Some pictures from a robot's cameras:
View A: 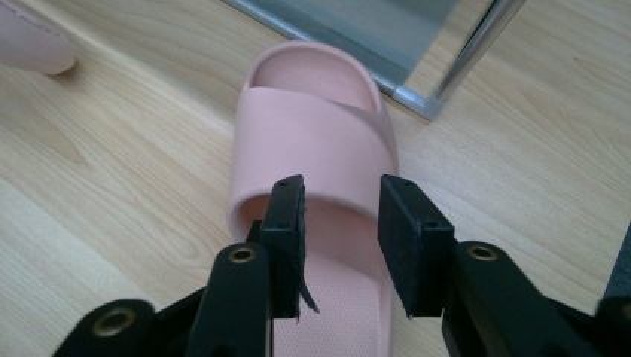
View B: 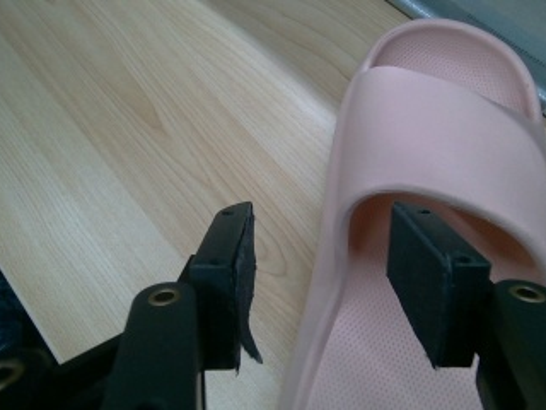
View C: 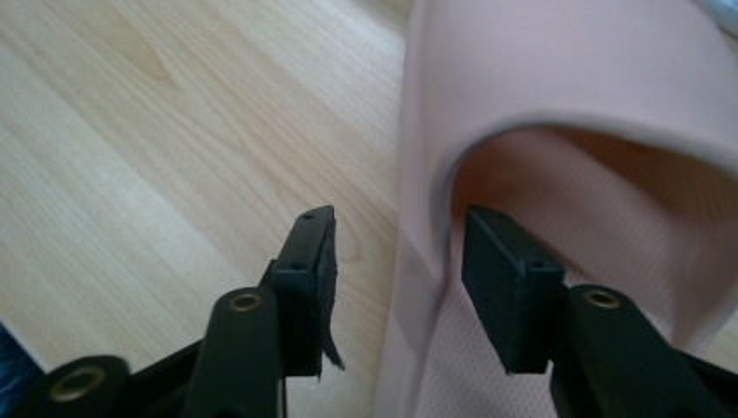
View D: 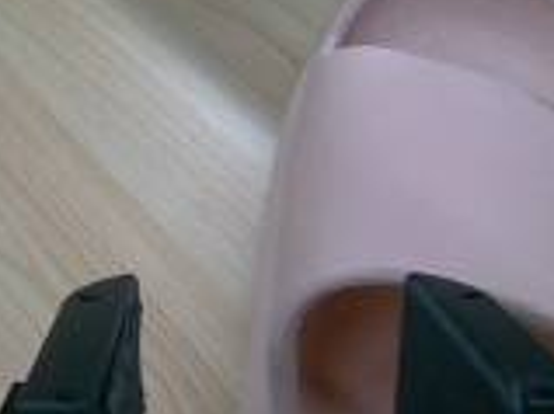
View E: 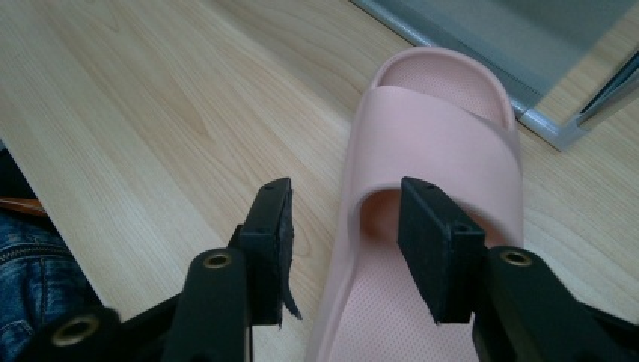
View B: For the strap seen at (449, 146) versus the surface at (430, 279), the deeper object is the strap seen at (449, 146).
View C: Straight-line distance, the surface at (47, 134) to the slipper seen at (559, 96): 20.6 cm.
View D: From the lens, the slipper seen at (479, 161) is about 15.7 cm away.
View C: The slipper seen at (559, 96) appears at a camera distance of 7.2 cm.
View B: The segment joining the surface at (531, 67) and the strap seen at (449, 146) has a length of 13.9 cm.
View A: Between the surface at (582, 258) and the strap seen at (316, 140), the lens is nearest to the strap seen at (316, 140).
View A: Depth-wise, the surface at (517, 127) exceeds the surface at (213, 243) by 3.2 cm.
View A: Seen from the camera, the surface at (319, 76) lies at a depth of 21.1 cm.
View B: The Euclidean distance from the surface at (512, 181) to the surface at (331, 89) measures 12.9 cm.
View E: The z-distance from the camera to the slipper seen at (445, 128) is 15.7 cm.
